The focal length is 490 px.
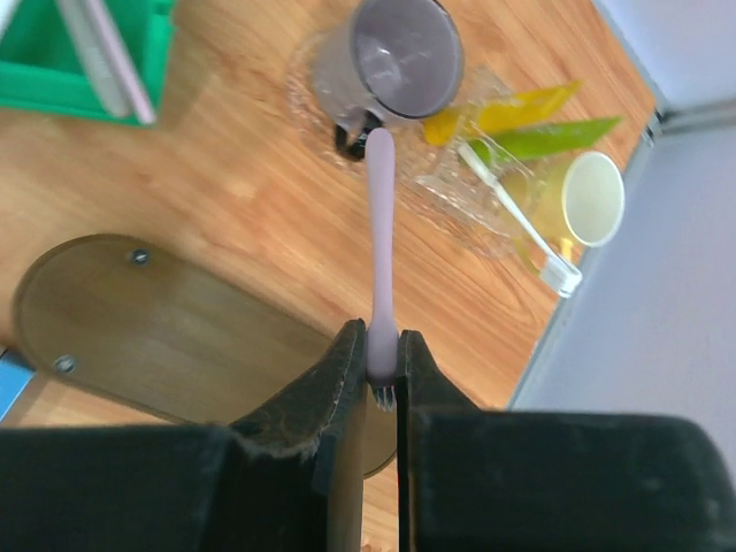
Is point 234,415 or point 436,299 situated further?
point 436,299

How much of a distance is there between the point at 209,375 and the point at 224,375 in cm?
1.0

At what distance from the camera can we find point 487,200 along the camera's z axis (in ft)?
1.296

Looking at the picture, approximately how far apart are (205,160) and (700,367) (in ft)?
1.621

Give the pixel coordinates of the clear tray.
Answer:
(444, 173)

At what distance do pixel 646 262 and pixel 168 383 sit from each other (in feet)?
1.765

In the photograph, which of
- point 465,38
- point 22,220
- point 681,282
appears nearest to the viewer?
point 22,220

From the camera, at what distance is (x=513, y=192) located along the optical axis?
401mm

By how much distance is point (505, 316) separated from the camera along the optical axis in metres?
0.516

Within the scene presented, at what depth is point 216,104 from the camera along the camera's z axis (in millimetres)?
368

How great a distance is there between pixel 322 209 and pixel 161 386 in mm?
179

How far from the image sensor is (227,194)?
0.377 m

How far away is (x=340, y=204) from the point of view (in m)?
0.420

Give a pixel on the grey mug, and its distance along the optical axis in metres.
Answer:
(403, 59), 0.401 metres

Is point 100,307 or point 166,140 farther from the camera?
point 166,140

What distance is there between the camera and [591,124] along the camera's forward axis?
1.128 ft

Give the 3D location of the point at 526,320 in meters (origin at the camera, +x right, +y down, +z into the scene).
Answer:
(0.175, 0.049, 0.531)

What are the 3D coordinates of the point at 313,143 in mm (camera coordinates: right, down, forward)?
(-43, -108, 403)

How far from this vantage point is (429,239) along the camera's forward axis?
46.4 cm
